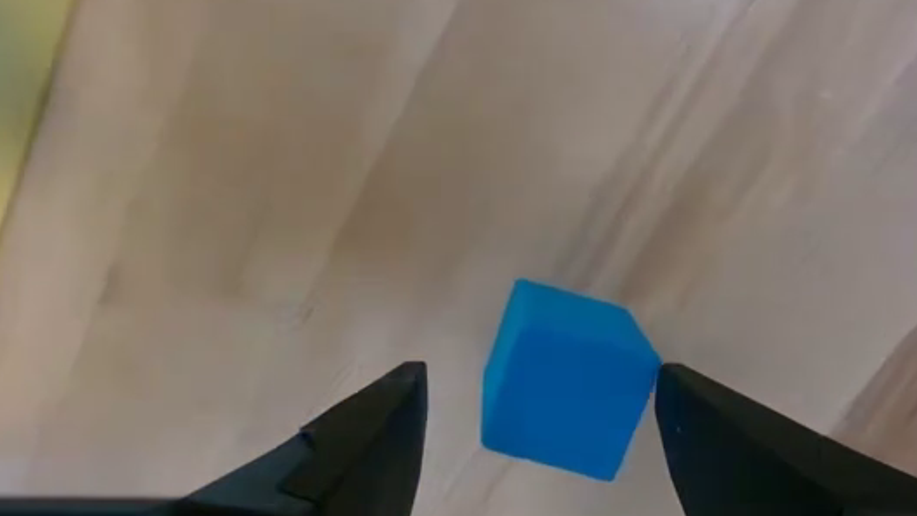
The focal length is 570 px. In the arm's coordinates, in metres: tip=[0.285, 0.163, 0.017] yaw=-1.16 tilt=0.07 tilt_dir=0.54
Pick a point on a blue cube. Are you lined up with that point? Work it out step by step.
Blue cube: pixel (568, 379)
Spot straight below the gripper: (552, 391)
Error right in the image ≈ 0.003 m
Error up in the image ≈ 0.003 m
Image right, in the arm's axes = (cos(yaw), sin(yaw)) = (cos(-1.16), sin(-1.16)) = (0.399, -0.917)
Image up, in the arm's axes = (-sin(yaw), cos(yaw)) = (0.917, 0.399)
Move = error right · image right + error up · image up = 0.003 · (0.399, -0.917) + 0.003 · (0.917, 0.399) = (0.004, -0.002) m
Goal = tip + move = (0.285, 0.163) + (0.004, -0.002) = (0.289, 0.161) m
Distance to move = √(0.004² + (-0.002)²) = 0.004 m
Lined up (within 0.02 m)? 0.004 < 0.02, so yes
